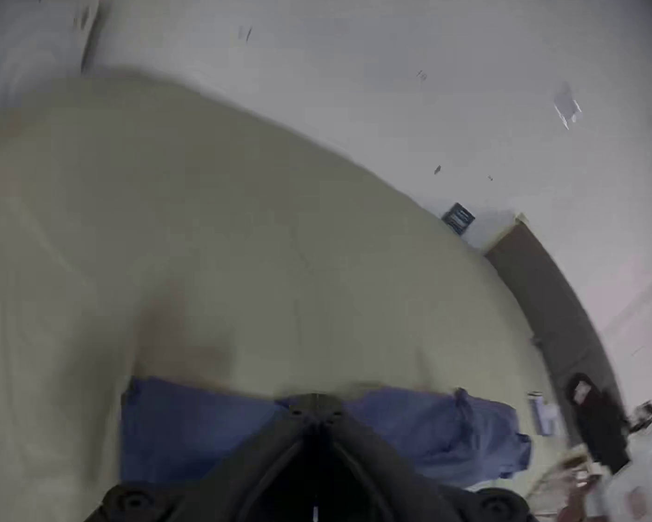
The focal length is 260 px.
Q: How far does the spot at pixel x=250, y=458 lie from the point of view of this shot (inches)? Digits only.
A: 2.4
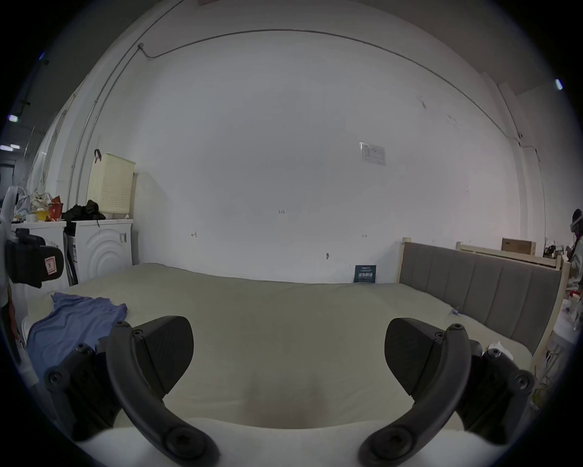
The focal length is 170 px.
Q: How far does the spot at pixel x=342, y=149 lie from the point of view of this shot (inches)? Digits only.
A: 45.4
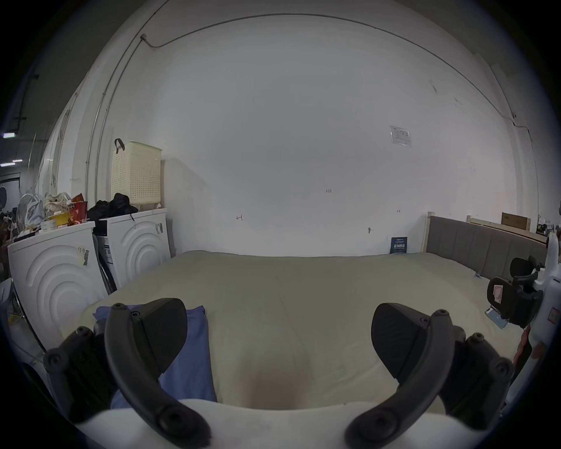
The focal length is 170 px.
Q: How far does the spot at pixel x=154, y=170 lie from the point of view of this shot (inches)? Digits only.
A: 40.0
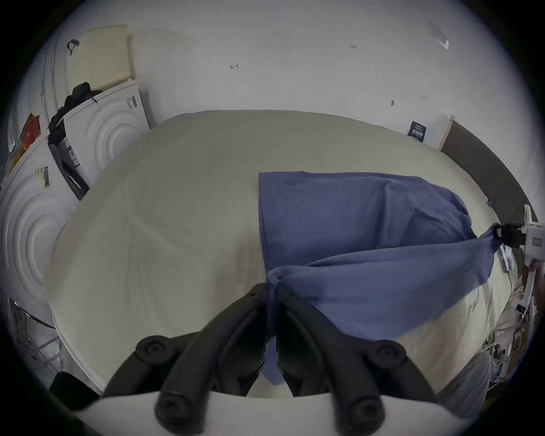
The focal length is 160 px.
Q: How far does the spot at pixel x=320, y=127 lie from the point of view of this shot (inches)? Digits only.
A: 22.4
